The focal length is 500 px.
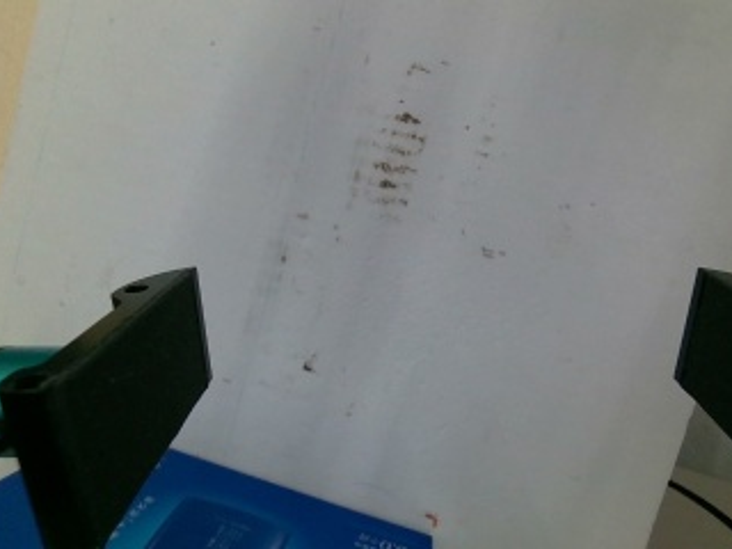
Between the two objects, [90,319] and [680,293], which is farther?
[90,319]

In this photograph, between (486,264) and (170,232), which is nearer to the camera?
(486,264)

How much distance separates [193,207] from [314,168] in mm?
87

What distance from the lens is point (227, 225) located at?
344 mm

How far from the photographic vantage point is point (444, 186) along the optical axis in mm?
327

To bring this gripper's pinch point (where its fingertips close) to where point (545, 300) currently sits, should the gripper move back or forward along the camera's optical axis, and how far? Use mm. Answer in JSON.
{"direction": "forward", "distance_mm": 211}

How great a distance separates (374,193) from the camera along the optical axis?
332 mm

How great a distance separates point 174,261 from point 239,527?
17.5 cm

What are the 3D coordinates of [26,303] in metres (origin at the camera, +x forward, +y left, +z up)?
(0.363, 0.238, -0.020)

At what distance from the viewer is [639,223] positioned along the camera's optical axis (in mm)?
315

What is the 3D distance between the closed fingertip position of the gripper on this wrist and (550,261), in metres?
0.235

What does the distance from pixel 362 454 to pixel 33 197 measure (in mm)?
289

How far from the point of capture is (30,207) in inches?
14.12

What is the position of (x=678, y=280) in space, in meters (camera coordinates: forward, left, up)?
(0.314, -0.206, -0.004)

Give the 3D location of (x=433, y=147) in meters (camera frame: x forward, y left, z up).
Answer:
(0.327, -0.045, 0.084)

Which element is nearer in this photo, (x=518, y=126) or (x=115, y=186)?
(x=518, y=126)

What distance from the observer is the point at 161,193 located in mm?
348

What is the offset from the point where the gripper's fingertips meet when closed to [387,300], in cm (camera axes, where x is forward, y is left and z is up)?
(22.2, 0.2, -1.0)

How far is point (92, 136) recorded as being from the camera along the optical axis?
351 mm

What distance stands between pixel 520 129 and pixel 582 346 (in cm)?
15.0

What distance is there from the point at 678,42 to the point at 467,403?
27.4cm

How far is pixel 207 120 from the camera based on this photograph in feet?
1.123

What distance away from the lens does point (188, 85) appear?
0.342 metres

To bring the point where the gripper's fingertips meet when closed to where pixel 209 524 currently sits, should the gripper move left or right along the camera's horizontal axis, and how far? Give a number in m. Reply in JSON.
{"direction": "left", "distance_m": 0.106}

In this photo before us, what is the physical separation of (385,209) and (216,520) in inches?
8.45
